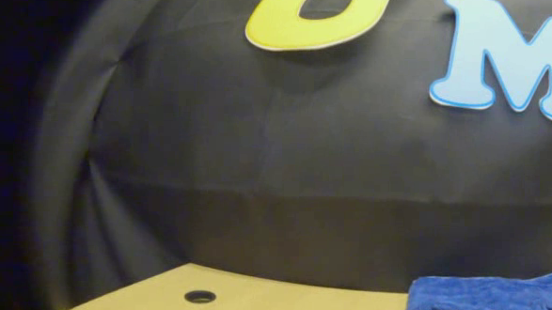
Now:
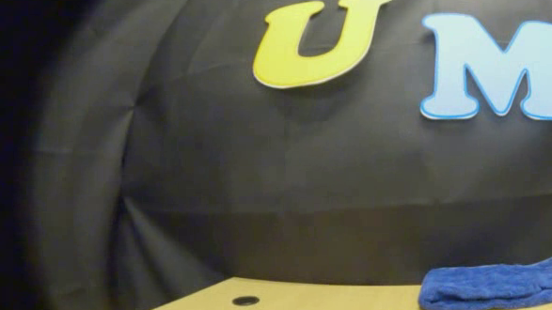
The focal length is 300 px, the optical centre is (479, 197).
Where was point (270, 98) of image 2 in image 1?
[259, 61]
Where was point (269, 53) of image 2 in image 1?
[267, 12]
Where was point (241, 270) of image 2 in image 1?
[199, 256]
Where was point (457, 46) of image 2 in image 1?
[478, 30]
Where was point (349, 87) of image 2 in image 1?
[351, 59]
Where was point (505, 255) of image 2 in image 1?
[502, 266]
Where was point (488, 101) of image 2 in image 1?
[505, 94]
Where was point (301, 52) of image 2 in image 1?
[303, 14]
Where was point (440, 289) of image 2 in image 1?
[435, 306]
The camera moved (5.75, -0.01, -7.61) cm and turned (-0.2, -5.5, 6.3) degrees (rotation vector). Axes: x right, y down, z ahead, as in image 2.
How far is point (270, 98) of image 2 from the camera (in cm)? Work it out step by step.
In image 1: (259, 61)
Lens distortion: too large to triangulate
Depth by eye ≈ 52.5 cm
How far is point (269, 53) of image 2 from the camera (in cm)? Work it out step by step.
In image 1: (267, 12)
Lens distortion: too large to triangulate
Depth by eye ≈ 51.5 cm
